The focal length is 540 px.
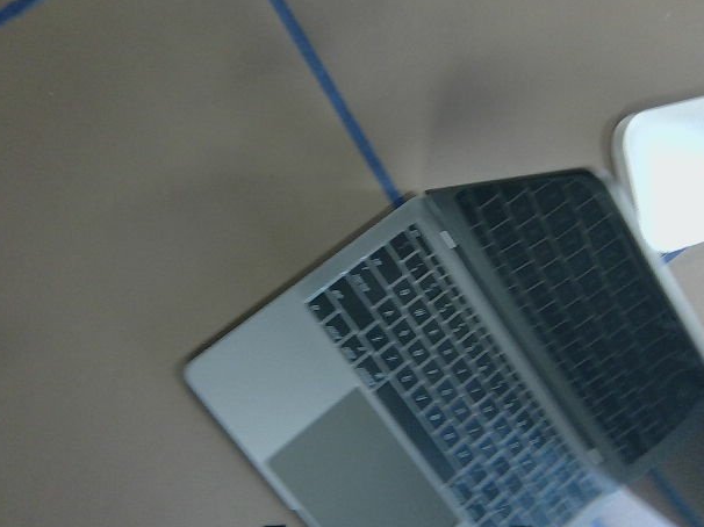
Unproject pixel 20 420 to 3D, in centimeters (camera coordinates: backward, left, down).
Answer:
(-34.2, 20.8, 9.9)

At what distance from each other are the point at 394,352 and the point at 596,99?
0.270 m

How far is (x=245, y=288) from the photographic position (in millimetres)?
376

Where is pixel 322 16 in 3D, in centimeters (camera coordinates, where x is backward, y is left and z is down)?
(-38.5, 2.1, -17.6)

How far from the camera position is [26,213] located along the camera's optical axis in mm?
340

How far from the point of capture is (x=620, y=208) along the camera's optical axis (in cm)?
21.8

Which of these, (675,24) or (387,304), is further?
(675,24)

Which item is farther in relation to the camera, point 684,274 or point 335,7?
point 684,274

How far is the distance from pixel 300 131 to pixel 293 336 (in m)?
0.145

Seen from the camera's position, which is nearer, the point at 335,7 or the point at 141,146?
the point at 141,146

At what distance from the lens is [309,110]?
38.4cm

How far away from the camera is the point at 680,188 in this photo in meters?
0.451

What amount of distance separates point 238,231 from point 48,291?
124mm

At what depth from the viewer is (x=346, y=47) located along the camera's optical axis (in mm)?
390

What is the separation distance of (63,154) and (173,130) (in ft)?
0.227

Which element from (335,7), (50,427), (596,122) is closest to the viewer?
(50,427)

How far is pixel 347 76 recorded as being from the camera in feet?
1.283

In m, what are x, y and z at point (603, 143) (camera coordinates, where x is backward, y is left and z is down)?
(-0.449, -0.211, -0.101)

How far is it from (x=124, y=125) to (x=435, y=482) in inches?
13.29

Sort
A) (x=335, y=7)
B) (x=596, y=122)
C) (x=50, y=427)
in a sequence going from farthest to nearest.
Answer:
(x=596, y=122) → (x=335, y=7) → (x=50, y=427)

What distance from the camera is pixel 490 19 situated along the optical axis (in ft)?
1.375

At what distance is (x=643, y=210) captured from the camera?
1.460ft

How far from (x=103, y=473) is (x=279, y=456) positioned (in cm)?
11.4
